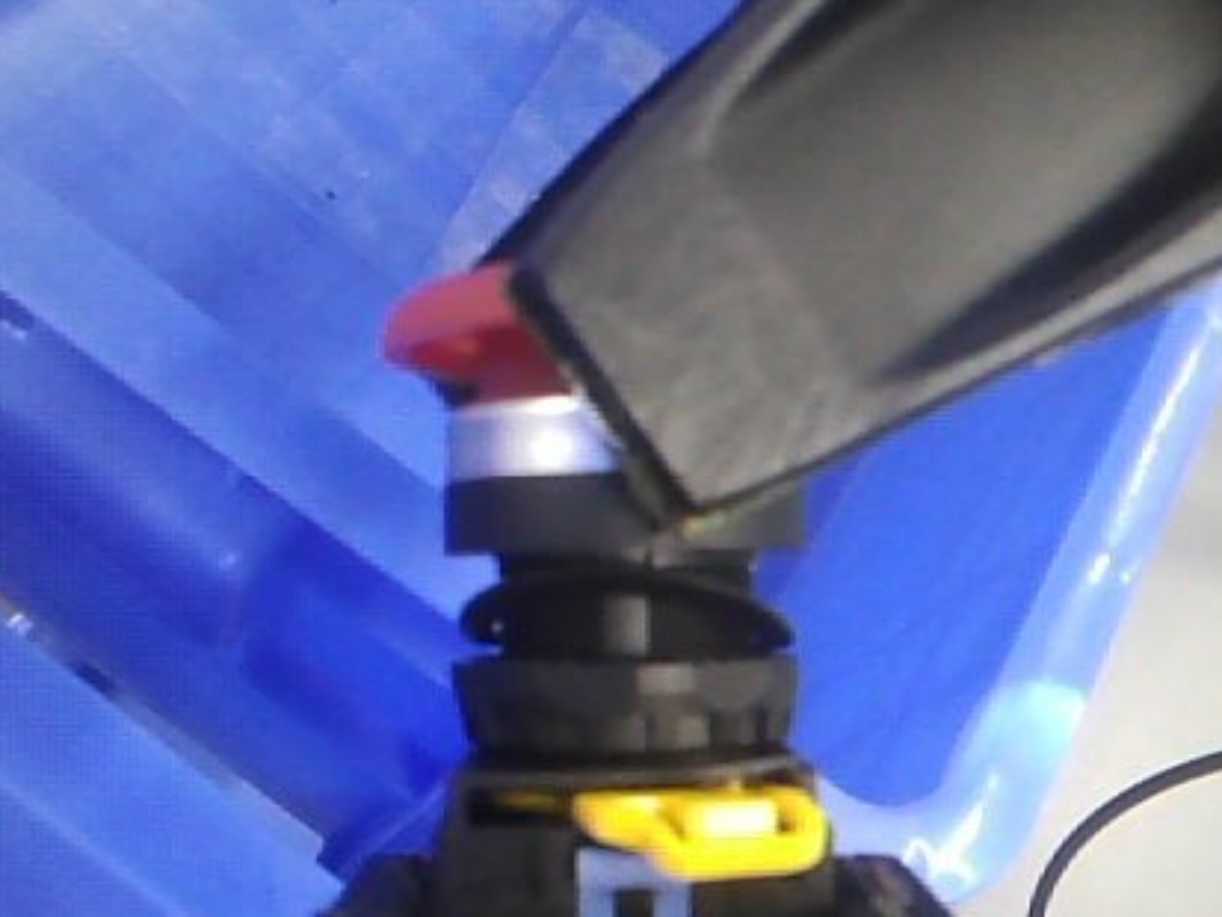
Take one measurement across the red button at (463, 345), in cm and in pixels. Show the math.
Actual size ≈ 1.0 cm
Edges: (432, 281), (491, 400)
Size in pixels = √((491 - 432)² + (400 - 281)²) = 133 px
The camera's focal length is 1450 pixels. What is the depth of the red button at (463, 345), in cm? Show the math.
Distance from the camera = focal length × actual size / size in pixels = 1450 × 1.0 / 133 = 10.9 cm
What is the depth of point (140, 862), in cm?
18.4
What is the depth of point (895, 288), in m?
0.102
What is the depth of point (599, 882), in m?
0.114
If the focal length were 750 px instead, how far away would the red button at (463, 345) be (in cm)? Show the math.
Distance from the camera = focal length × actual size / size in pixels = 750 × 1.0 / 133 = 5.6 cm
